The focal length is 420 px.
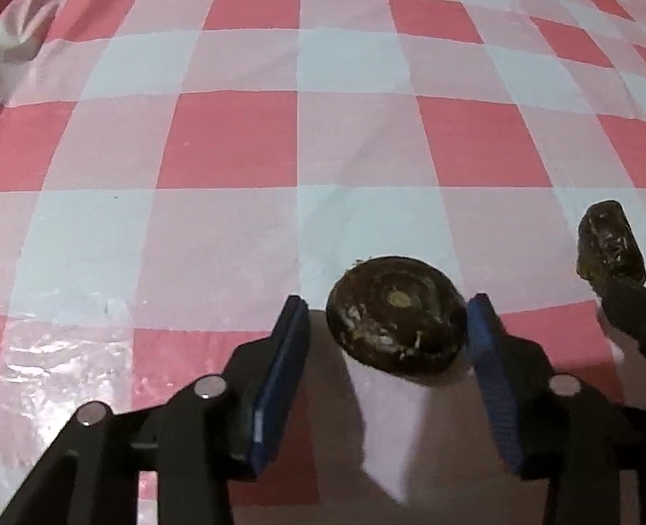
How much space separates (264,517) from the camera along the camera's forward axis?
0.345 feet

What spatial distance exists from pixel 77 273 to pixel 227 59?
12.6 cm

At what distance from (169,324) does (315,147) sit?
3.52 inches

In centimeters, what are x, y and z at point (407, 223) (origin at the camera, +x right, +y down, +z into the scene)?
(3.1, -1.4, 15.3)

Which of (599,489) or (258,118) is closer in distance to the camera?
(599,489)

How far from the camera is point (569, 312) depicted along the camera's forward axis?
0.452 feet

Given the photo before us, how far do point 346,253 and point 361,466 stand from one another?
0.07 m

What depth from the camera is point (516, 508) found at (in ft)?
0.35

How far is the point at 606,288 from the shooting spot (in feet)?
0.39

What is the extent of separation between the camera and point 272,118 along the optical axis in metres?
0.17

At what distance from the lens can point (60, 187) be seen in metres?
0.15

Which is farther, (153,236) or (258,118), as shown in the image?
(258,118)

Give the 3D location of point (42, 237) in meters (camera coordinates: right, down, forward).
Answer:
(-0.112, -0.005, 0.139)

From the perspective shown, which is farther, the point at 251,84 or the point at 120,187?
the point at 251,84

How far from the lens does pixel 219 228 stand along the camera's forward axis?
0.482ft

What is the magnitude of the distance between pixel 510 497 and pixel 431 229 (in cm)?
10.0

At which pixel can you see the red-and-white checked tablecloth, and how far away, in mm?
[227, 157], 161 mm

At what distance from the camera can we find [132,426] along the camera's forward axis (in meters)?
0.08
